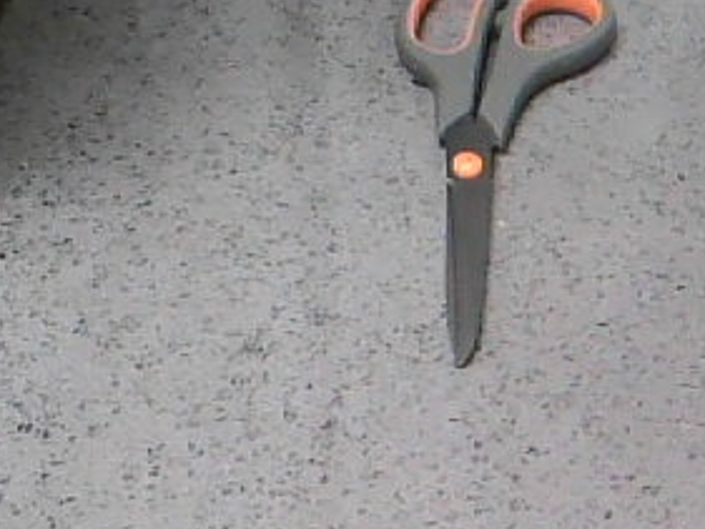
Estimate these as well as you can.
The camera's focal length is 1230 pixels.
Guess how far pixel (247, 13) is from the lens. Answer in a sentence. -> I'd say 47.1 cm.
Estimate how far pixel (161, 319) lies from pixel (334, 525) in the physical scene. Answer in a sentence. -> It's about 8.7 cm.
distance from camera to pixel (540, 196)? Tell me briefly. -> Around 40.6 cm.
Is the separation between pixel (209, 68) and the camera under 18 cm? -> no
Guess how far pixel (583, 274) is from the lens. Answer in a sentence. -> The depth is 38.2 cm.
